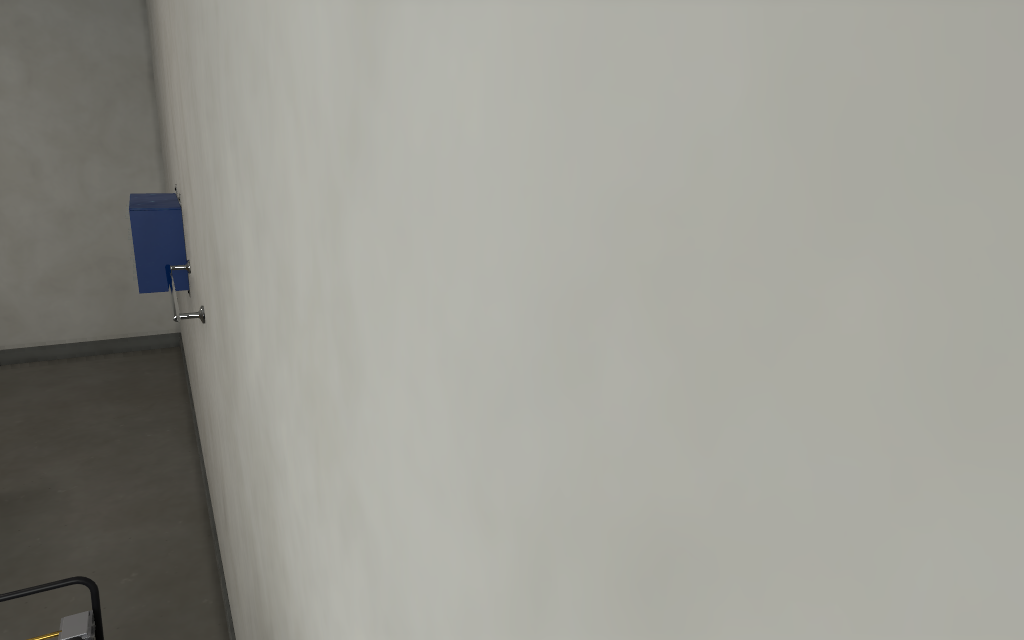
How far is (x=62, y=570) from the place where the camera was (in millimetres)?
2398

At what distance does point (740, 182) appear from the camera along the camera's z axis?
0.121 m

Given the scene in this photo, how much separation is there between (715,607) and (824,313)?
0.069m

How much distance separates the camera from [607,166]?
155 millimetres

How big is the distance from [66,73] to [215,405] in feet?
10.816

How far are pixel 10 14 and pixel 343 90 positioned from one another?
180.22 inches

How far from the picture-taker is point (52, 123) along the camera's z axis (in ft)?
12.806

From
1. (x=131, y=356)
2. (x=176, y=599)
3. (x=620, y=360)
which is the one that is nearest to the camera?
(x=620, y=360)

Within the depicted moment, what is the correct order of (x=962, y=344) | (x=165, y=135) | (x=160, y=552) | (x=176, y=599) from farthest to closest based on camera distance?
(x=165, y=135), (x=160, y=552), (x=176, y=599), (x=962, y=344)

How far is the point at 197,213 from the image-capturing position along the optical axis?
1568mm

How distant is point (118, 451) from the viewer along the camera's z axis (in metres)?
3.211

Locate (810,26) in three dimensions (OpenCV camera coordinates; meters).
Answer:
(0.048, -0.047, 0.105)

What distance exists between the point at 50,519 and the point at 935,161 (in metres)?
3.340

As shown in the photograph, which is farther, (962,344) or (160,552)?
(160,552)

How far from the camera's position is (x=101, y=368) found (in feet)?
13.644

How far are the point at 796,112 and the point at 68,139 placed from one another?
4.834 m

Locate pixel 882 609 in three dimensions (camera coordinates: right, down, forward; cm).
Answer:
(5.9, 4.6, 10.4)

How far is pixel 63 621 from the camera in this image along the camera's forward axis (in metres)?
1.546

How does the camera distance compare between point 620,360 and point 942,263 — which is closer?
point 942,263

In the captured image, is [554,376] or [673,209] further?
[554,376]

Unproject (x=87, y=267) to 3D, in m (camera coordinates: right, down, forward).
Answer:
(-2.715, -0.336, 4.201)

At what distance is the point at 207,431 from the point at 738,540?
2485 mm

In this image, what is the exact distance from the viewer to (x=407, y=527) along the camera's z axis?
32.5 cm
